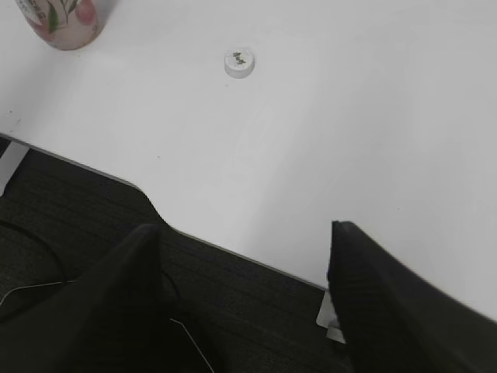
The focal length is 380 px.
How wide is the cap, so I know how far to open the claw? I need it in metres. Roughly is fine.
Around 0.03m.

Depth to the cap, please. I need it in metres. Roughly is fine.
Around 0.37m.

